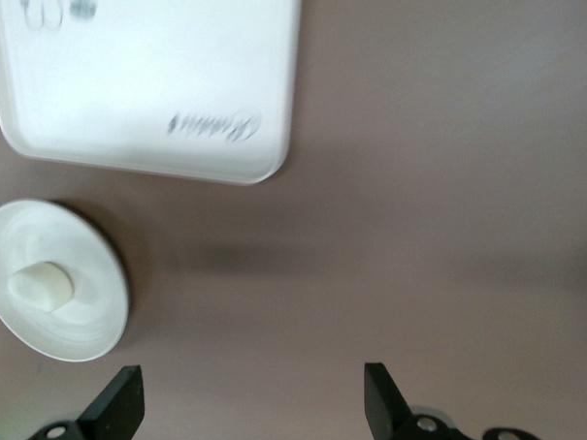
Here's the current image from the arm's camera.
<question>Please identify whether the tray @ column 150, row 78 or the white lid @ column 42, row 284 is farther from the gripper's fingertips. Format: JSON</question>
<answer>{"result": "white lid"}</answer>
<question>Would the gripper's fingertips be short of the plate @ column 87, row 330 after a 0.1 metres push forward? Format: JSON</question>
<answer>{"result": true}</answer>
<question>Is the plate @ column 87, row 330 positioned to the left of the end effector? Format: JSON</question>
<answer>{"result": true}</answer>
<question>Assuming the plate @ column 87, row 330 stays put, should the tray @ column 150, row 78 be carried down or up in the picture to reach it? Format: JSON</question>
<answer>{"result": "down"}</answer>
